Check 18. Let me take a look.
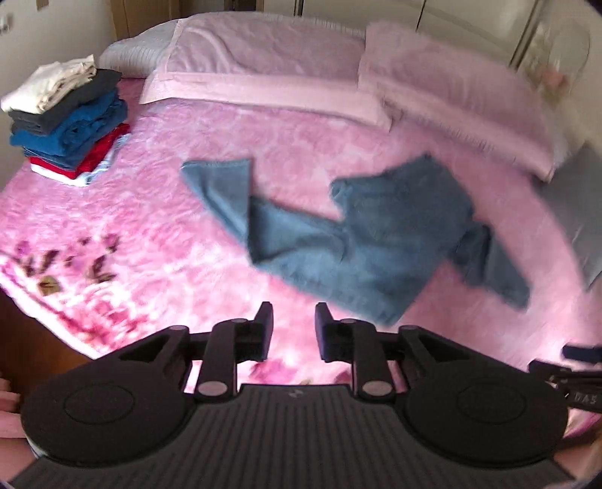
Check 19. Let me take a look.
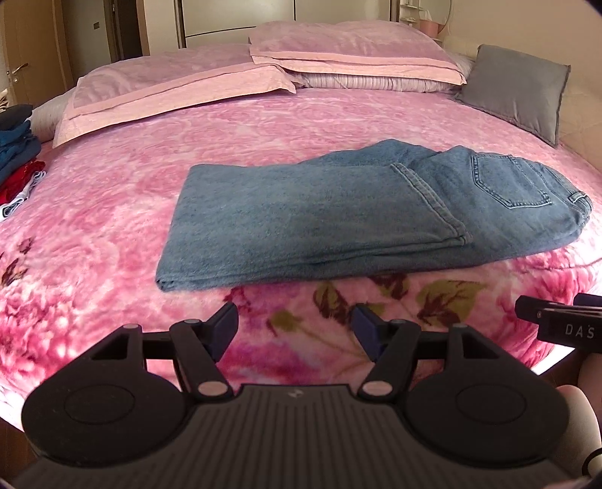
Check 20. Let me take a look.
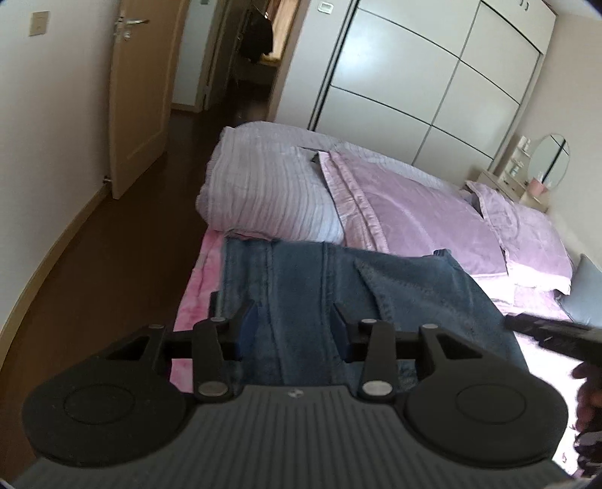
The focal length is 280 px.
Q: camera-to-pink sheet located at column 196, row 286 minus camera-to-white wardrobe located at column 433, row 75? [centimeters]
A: -110.5 cm
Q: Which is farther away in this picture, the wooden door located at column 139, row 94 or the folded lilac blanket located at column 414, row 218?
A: the wooden door
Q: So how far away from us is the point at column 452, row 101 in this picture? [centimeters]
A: 177.3 cm
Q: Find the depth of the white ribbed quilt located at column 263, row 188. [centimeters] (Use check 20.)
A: 62.3 cm
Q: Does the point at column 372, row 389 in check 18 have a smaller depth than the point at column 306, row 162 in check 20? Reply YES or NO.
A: YES
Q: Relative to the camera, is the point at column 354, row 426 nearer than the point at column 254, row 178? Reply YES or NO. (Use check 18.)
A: YES
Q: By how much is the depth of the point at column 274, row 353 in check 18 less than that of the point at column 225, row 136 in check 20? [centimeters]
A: 44.4 cm
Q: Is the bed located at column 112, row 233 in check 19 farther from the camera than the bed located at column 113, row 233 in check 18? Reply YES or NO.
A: NO
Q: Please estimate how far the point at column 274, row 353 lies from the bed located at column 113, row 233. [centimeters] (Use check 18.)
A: 39.1 cm
